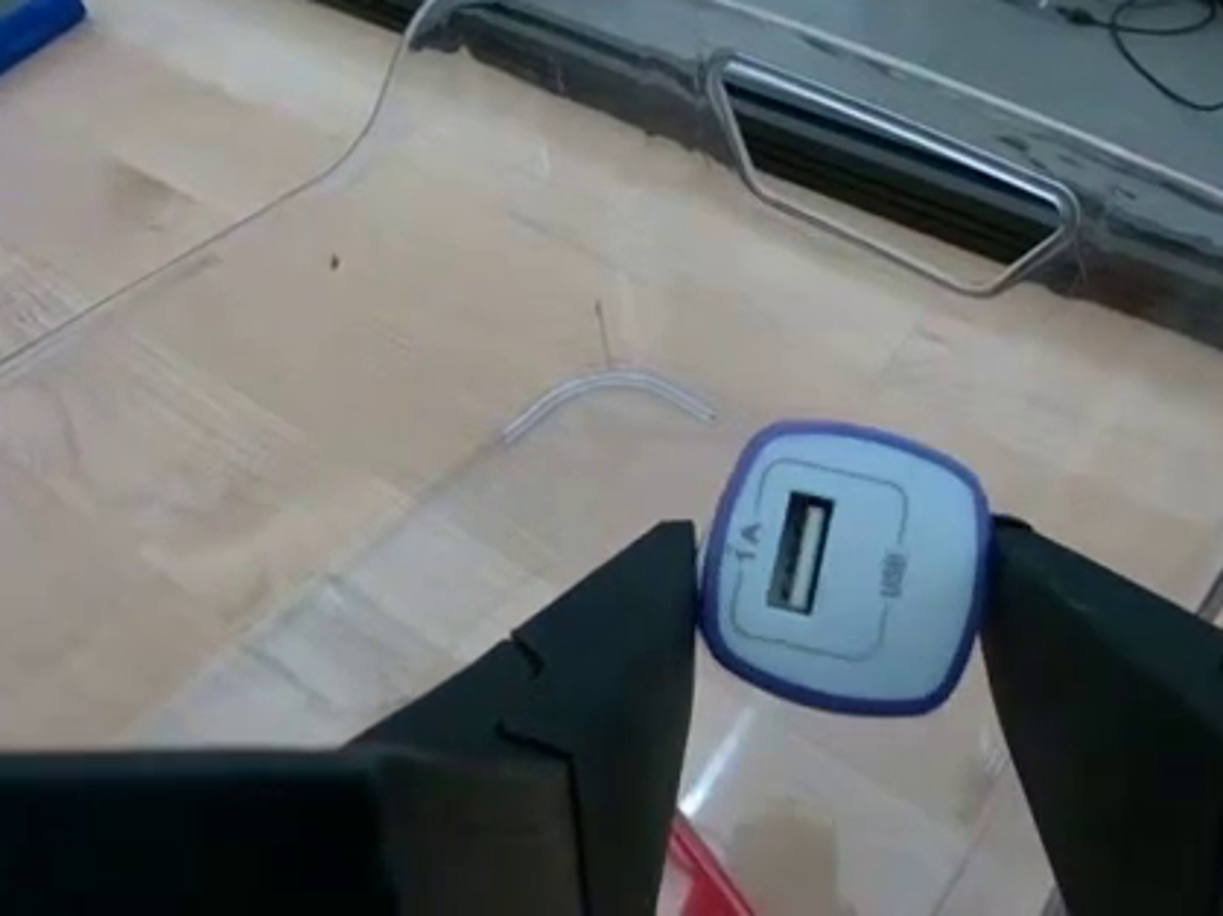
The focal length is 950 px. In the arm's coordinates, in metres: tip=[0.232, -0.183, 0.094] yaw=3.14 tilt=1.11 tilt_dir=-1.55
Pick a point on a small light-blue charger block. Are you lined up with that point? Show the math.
Small light-blue charger block: pixel (845, 567)
Spot straight below the gripper: (833, 554)
Gap right in the image ~ 0.001 m
Gap up in the image ~ -0.007 m
Image right, in the arm's axes = (cos(yaw), sin(yaw)) = (cos(3.14), sin(3.14)) = (-1.000, 0.002)
Image up, in the arm's axes = (-sin(yaw), cos(yaw)) = (-0.002, -1.000)
Move = gap right * image right + gap up * image up = 0.001 * (-1.000, 0.002) + (-0.007) * (-0.002, -1.000) = (-0.001, 0.007) m
New position = tip + move = (0.232, -0.183) + (-0.001, 0.007) = (0.231, -0.176) m
Distance to move = sqrt((-0.001)**2 + 0.007**2) = 0.007 m
Lined up (within 0.02 m)? 0.007 < 0.02, so yes
